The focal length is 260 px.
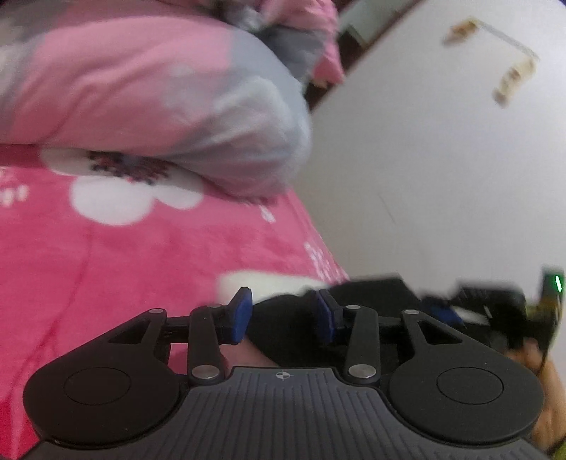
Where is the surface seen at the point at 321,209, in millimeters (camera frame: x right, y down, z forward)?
(193, -119, 1373)

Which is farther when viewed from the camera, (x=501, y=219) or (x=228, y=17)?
(x=501, y=219)

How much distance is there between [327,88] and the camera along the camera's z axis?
145.0 centimetres

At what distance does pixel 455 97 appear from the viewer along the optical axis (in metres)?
0.92

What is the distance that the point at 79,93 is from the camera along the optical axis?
0.15 metres

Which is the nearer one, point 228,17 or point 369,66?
point 228,17

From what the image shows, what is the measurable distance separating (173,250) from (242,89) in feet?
0.61

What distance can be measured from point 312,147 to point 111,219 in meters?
1.38

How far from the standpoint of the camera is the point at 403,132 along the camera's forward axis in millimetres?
1098

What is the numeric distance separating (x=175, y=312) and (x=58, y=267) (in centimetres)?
10.7

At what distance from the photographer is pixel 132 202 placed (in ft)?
0.79

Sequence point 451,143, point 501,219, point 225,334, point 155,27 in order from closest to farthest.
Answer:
point 225,334, point 155,27, point 501,219, point 451,143

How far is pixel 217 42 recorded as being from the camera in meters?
0.23

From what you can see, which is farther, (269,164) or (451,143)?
(451,143)

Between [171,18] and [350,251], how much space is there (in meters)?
1.17

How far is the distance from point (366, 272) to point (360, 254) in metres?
0.09

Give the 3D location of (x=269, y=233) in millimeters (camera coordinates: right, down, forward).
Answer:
(-21, 1, 381)

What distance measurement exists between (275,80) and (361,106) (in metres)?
1.17

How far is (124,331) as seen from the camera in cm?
7.5

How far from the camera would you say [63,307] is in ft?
0.44

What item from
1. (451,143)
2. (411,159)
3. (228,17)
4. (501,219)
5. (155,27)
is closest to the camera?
(155,27)

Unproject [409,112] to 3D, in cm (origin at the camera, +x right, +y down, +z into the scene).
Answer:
(60.7, -57.7, 108.1)

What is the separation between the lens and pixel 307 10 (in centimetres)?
32.4
